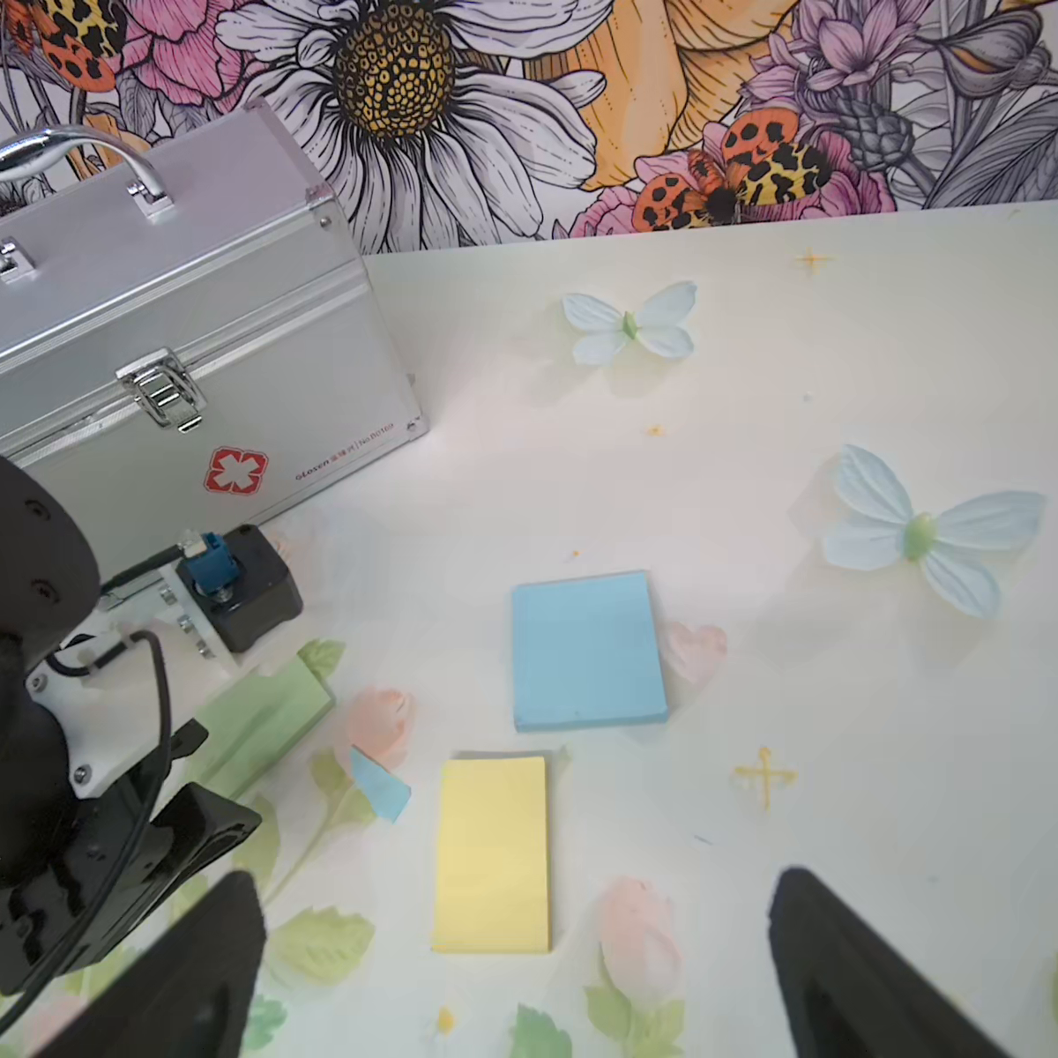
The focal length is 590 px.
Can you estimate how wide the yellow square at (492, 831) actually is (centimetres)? 5.3
